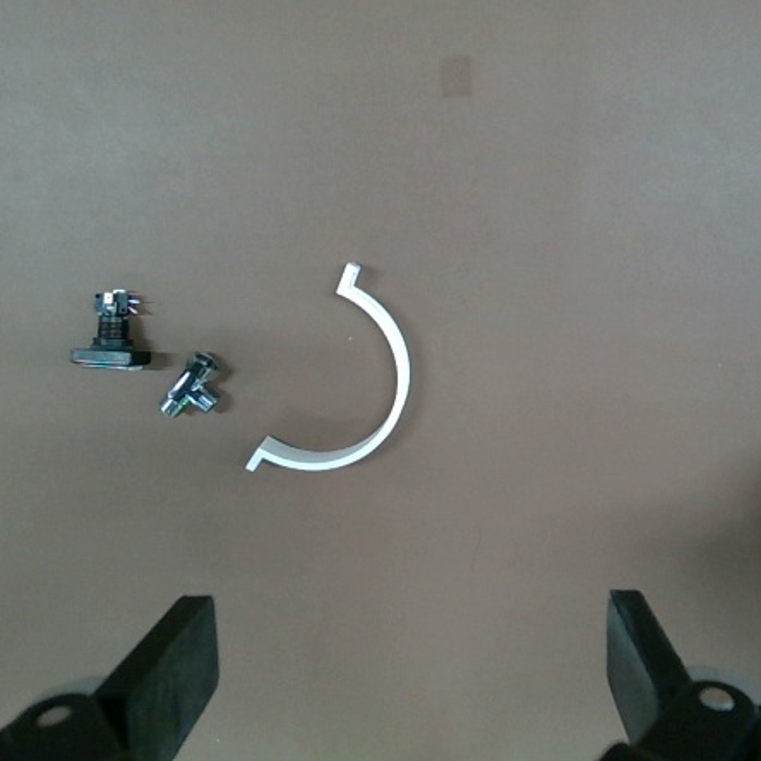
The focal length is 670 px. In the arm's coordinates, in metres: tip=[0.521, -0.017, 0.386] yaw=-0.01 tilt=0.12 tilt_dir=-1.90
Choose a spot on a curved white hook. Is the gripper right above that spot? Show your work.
Curved white hook: pixel (271, 451)
Spot straight below the gripper: (462, 339)
Error right in the picture: about -0.159 m
Error up in the picture: about -0.090 m
Picture right, in the arm's axes = (cos(yaw), sin(yaw)) = (cos(-0.01), sin(-0.01)) = (1.000, -0.010)
Picture up, in the arm's axes = (-sin(yaw), cos(yaw)) = (0.010, 1.000)
Move = error right * picture right + error up * picture up = -0.159 * (1.000, -0.010) + (-0.090) * (0.010, 1.000) = (-0.160, -0.088) m
New position = tip + move = (0.521, -0.017) + (-0.160, -0.088) = (0.361, -0.105) m
Length of the move = sqrt((-0.160)^2 + (-0.088)^2) = 0.183 m
Lined up (within 0.02 m)? 0.183 >= 0.02, so no
